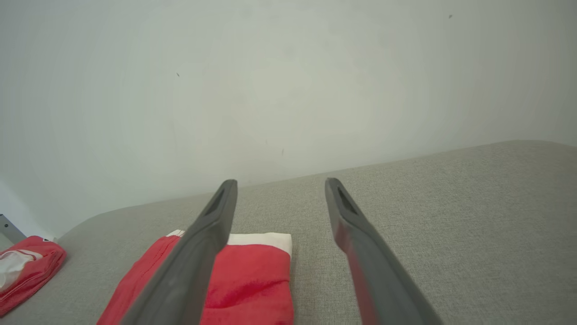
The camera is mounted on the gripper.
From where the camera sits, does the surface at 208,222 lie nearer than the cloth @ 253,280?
yep
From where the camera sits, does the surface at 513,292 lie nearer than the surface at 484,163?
yep
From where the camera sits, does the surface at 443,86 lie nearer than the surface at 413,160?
nope
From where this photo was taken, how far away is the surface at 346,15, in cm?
40.5
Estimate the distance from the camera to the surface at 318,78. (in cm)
46.3
